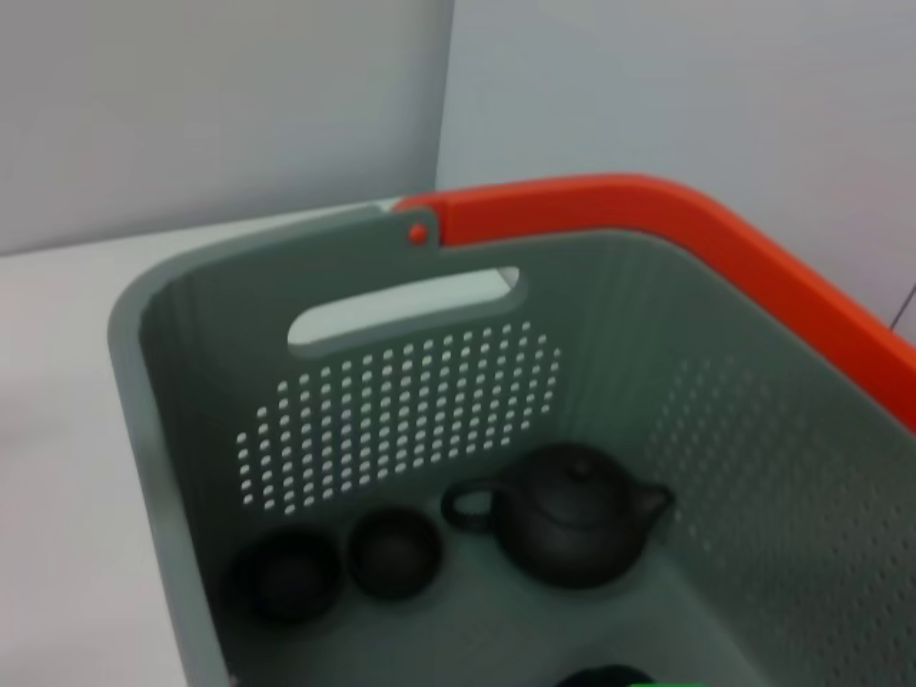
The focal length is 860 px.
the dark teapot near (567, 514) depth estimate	425 millimeters
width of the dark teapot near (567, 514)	79 millimeters
